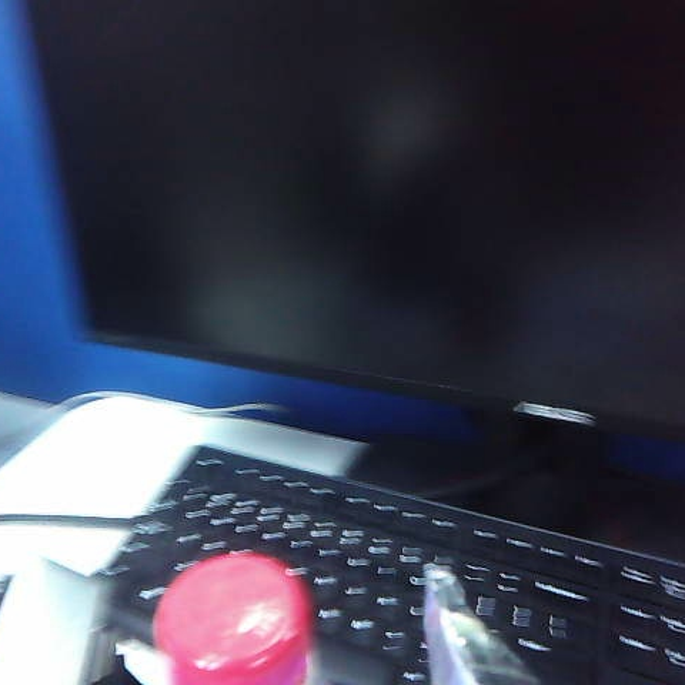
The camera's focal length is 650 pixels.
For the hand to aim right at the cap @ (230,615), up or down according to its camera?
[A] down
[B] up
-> [A]
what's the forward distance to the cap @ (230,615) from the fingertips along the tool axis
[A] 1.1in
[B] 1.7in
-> [A]
